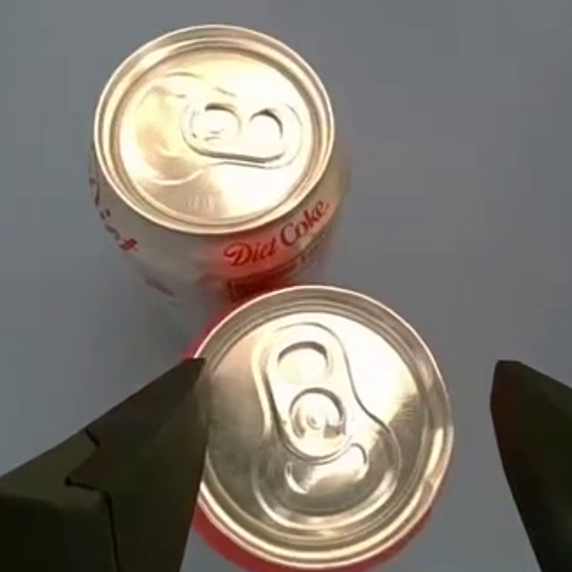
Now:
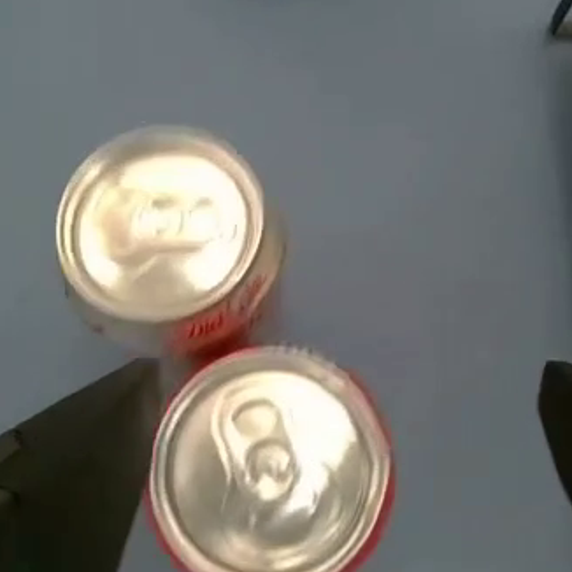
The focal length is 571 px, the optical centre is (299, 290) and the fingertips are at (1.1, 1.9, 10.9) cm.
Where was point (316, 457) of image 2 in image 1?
[371, 414]
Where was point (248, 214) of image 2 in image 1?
[316, 131]
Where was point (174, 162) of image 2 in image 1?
[237, 62]
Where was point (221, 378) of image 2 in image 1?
[269, 311]
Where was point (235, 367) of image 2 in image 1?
[287, 301]
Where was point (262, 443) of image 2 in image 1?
[310, 391]
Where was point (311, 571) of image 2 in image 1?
[355, 544]
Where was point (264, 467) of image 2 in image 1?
[310, 419]
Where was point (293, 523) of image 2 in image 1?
[340, 488]
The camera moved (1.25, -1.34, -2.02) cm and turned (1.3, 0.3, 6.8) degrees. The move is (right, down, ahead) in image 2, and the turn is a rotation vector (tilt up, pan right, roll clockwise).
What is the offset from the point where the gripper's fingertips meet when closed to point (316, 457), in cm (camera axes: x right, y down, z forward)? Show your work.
Same point in image 1: (371, 414)
Lens distortion: small
With the camera's turn undone = (371, 414) rotated by (-1.3, -0.3, -6.8) degrees = (383, 418)
Shift in x = 383 - 316 = 67 px
Pixels from centre = 383 - 299 = 84 px
Depth = (focal length * move right - pixels from centre * move ahead) / shift = (571 * 1.25 - 84 * (-2.02)) / 67 = (713.75 - (-169.68)) / 67 = 883.43 / 67 = 13.2 cm
Right of the camera = (x - centre x) * depth / focal length = (316 - 299) * 13.2 / 571 = 0.4 cm
Down from the camera = (y - centre y) * depth / focal length = (457 - 290) * 13.2 / 571 = 3.9 cm
Offset = (right, down, depth) - fingertips = (0.4, 3.9, 13.2) - (1.1, 1.9, 10.9) = (-0.7, 2.0, 2.3) cm
Is that point where the fingertips would close? no
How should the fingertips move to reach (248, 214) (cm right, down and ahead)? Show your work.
Same point in image 1: (316, 131)
Lens distortion: small
With the camera's turn undone = (316, 131) rotated by (-1.3, -0.3, -6.8) degrees = (295, 144)
Shift in y = 144 - 214 = -70 px
Pixels from centre = 144 - 290 = -146 px
Depth = (focal length * move down - pixels from centre * move ahead) / shift = (571 * (-1.34) - (-146) * (-2.02)) / (-70) = (-765.14 - 294.92) / (-70) = -1060.06 / (-70) = 15.1 cm
Right of the camera = (x - centre x) * depth / focal length = (248 - 299) * 15.1 / 571 = -1.3 cm
Down from the camera = (y - centre y) * depth / focal length = (214 - 290) * 15.1 / 571 = -2.0 cm
Offset = (right, down, depth) - fingertips = (-1.3, -2.0, 15.1) - (1.1, 1.9, 10.9) = (-2.4, -3.9, 4.2) cm
Is that point where the fingertips would close? no
